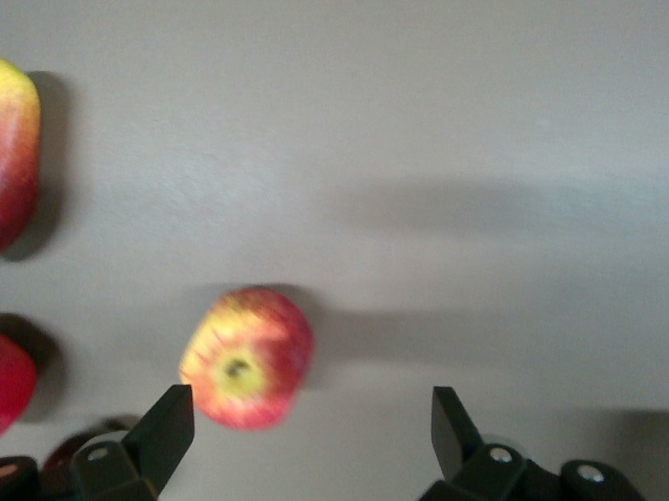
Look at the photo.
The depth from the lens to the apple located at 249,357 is 7.9 inches.
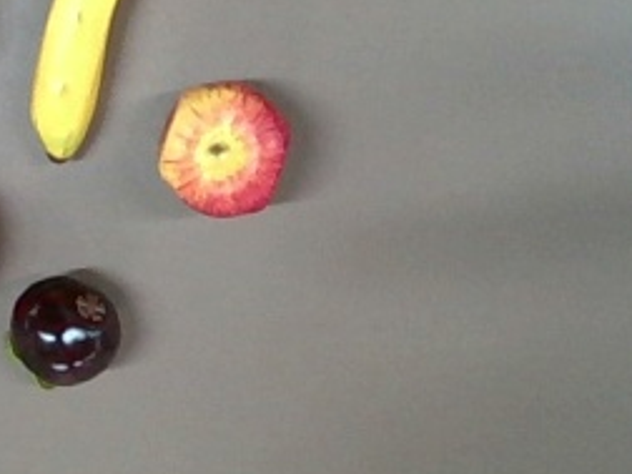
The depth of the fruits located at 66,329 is 20.5 inches.
